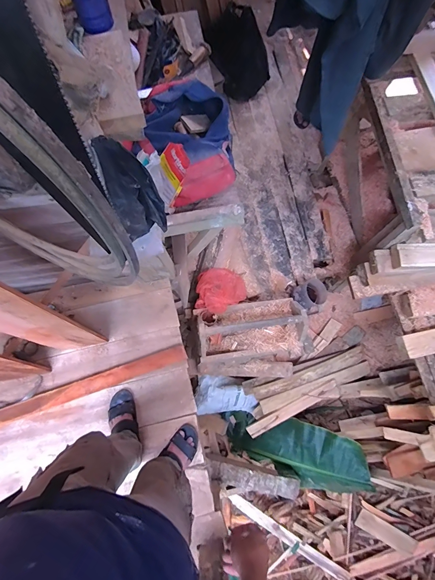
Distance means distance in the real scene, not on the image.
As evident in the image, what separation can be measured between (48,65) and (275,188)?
1764mm

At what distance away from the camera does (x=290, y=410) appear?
7.028 feet

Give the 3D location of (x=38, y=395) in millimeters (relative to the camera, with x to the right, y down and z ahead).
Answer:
(-695, 410, 1254)

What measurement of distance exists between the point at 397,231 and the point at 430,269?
0.282m

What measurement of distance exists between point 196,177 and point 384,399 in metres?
1.927

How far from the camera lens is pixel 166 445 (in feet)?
4.039

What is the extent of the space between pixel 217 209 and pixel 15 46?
2.500ft

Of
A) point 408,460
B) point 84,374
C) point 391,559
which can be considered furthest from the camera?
point 391,559

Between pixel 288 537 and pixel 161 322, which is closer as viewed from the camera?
pixel 161 322

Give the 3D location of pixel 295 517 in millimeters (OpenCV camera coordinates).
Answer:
(535, 1567, 2228)

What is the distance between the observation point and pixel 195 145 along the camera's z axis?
1.033m

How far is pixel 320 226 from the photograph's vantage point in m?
1.925

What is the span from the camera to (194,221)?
41.40 inches

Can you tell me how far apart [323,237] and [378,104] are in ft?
2.340

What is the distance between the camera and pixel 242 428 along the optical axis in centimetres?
234.7

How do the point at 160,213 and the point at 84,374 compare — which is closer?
the point at 160,213

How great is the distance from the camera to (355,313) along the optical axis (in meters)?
2.364

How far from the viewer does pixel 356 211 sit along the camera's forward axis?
1.849 meters

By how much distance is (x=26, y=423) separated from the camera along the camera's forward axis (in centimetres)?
123.1

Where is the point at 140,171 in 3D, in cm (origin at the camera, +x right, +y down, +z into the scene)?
(-15.2, -23.3, 63.7)

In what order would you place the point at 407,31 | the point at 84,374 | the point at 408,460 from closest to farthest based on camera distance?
the point at 407,31 → the point at 84,374 → the point at 408,460

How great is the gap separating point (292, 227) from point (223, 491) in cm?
168.7
